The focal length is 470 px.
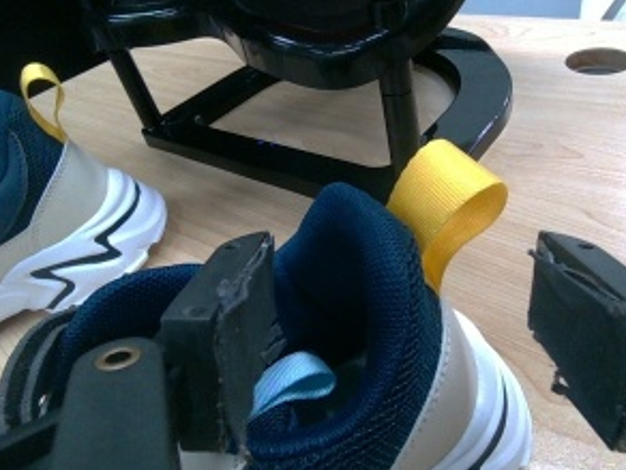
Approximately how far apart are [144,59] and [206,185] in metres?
0.331

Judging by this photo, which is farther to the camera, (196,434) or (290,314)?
(290,314)

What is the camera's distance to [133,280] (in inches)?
4.93

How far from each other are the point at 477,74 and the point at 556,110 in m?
0.068

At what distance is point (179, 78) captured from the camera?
1.675ft

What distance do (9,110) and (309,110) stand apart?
0.212 m

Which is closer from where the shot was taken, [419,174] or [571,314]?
[571,314]

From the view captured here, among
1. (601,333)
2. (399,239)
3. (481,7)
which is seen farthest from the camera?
(481,7)

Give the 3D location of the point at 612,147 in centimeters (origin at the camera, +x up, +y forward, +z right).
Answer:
(5.3, 26.3, 18.1)

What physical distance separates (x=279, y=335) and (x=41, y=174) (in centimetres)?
16.0

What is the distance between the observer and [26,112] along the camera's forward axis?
9.40 inches

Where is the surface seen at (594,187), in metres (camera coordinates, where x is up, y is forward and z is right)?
(0.026, 0.242, 0.156)

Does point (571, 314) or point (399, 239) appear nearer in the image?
point (571, 314)

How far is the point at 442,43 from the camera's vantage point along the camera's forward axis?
39.3cm

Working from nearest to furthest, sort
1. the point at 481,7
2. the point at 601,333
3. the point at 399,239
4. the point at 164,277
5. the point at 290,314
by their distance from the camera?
the point at 601,333, the point at 399,239, the point at 164,277, the point at 290,314, the point at 481,7

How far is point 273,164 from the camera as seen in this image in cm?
31.5

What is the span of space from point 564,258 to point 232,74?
0.415 meters

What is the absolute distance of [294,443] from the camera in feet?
0.318

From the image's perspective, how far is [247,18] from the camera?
9.10 inches

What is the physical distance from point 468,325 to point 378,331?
6.0 centimetres

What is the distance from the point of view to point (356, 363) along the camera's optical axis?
158 mm

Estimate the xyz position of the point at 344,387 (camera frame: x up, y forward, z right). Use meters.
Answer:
(-0.047, 0.143, 0.010)

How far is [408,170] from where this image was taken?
111 mm
